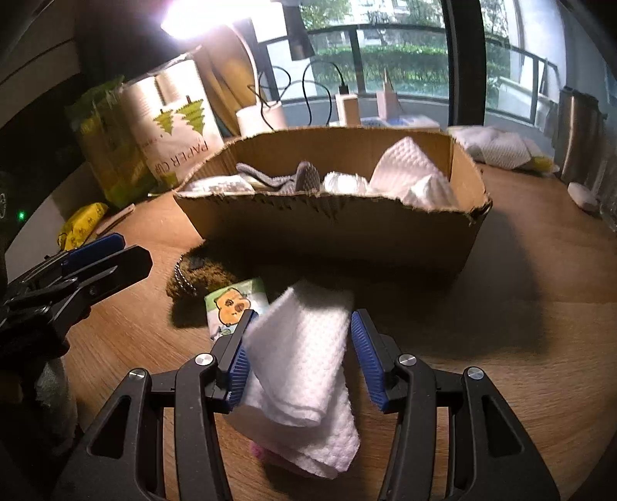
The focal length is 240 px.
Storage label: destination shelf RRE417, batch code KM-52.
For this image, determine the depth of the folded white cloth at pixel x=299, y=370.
10.1cm
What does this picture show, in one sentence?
A black robotic gripper with blue pads reaches toward a white textured cloth on a wooden table, with an open cardboard box of items behind it and a window in the background.
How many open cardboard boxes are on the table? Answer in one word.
One
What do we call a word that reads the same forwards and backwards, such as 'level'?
It is called a palindrome.
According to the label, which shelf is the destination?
Shelf RRE417
